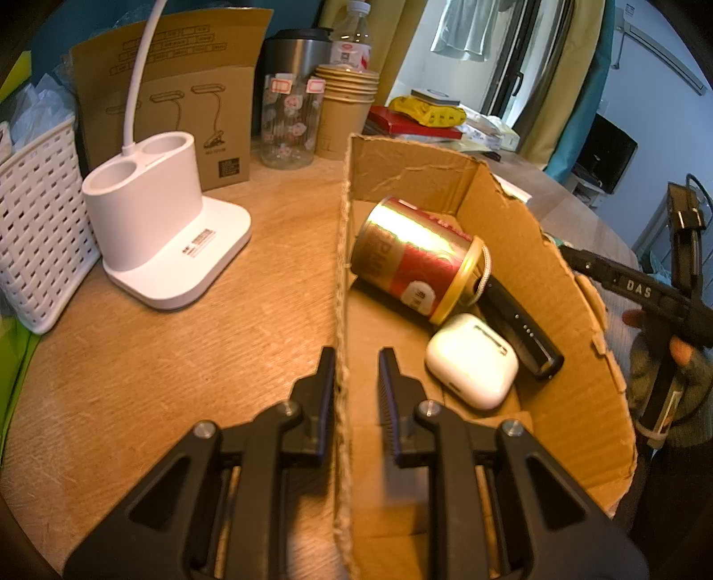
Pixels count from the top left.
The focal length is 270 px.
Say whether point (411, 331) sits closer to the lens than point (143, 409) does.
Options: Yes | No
No
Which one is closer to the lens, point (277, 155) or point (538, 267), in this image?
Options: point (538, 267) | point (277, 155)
point (538, 267)
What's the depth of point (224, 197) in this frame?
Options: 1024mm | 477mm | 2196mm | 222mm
222mm
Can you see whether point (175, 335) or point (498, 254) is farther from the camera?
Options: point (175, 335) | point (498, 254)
point (498, 254)
